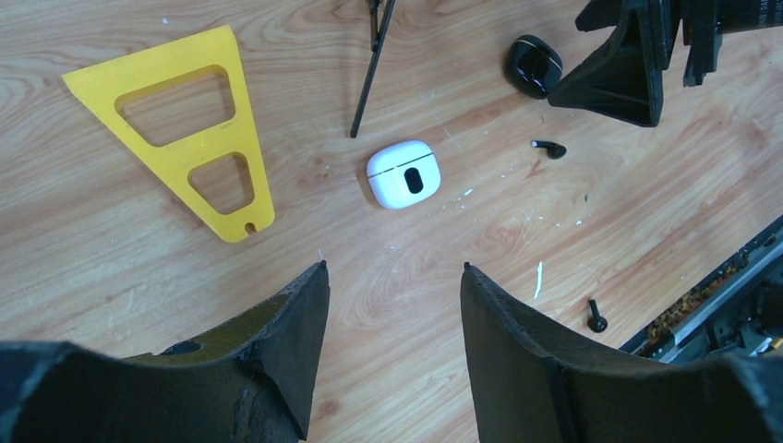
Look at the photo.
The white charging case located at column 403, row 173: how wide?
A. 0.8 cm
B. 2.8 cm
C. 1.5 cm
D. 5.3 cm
D
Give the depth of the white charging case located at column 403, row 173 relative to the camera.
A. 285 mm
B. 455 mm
A
